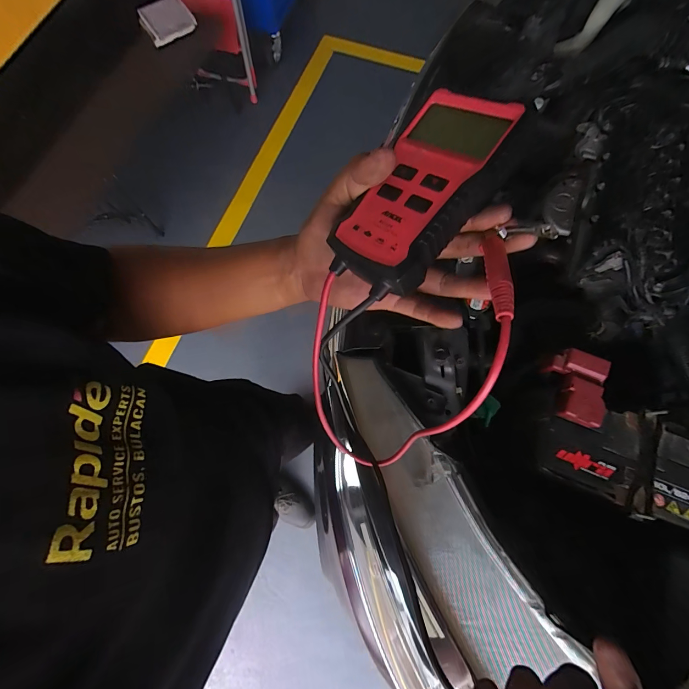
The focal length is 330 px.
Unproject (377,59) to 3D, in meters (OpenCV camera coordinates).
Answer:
(0.173, -1.482, 1.702)

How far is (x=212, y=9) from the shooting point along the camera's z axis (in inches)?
57.69

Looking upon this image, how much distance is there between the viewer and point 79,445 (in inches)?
6.71

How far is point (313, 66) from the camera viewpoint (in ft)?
5.71

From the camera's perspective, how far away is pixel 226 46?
4.999ft

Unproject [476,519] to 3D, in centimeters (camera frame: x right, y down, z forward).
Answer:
(15.0, 19.9, 37.2)

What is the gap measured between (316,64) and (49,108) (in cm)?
120.9

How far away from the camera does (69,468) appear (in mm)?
163

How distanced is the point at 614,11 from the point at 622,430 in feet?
2.73

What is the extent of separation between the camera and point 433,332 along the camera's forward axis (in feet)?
1.54

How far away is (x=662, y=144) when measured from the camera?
610mm

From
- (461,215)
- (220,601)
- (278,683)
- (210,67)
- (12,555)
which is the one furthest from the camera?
(210,67)

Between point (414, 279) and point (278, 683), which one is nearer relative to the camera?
point (414, 279)

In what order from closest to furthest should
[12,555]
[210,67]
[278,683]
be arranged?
[12,555]
[278,683]
[210,67]

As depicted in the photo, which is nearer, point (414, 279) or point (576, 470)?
point (414, 279)

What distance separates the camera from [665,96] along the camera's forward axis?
2.102 feet

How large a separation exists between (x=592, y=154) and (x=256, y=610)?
1.68 meters

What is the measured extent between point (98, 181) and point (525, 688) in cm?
169.5

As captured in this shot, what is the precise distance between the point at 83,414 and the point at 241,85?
84.58 inches

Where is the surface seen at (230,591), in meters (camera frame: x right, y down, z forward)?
(-0.106, 0.230, 0.306)

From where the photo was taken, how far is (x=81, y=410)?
174 millimetres

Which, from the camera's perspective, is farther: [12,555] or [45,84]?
[45,84]

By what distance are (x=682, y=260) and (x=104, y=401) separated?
2.702ft
